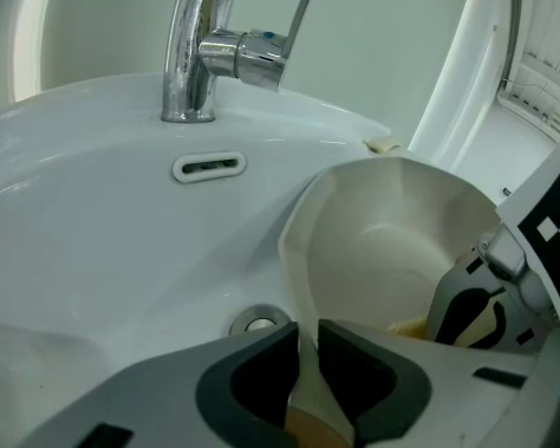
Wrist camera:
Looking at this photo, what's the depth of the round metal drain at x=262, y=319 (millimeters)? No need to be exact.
Approximately 168 mm.
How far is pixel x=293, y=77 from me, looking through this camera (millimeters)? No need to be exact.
Approximately 343 mm.
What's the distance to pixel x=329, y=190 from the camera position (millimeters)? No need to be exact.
Approximately 209 mm.
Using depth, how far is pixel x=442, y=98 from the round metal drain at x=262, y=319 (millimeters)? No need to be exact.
Approximately 1481 mm.
